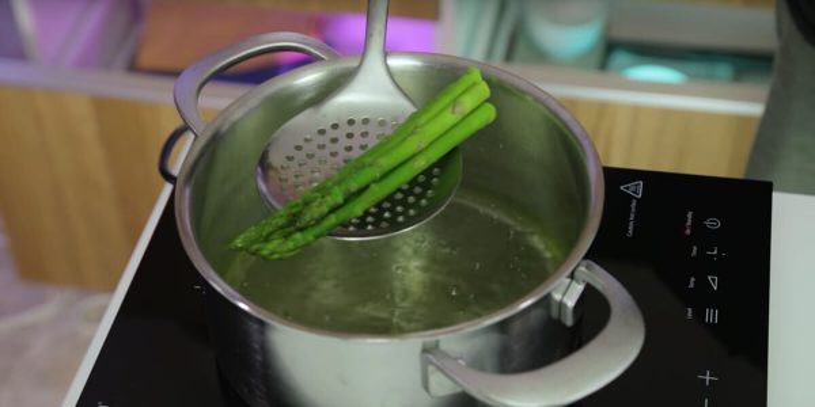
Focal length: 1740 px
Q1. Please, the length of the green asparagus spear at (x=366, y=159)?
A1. 6.0 inches.

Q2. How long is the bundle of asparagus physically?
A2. 5.8 inches.

